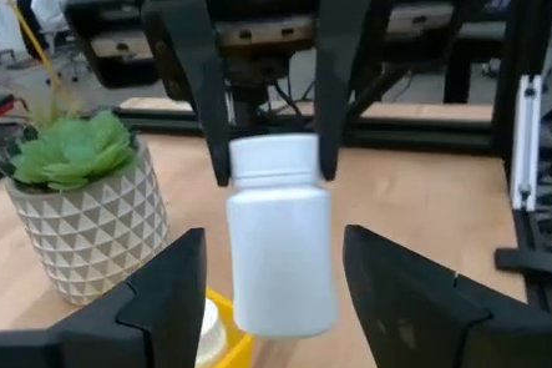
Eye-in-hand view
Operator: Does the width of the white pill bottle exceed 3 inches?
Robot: no
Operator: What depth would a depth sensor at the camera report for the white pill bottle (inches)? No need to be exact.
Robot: 5
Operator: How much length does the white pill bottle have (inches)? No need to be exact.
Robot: 3
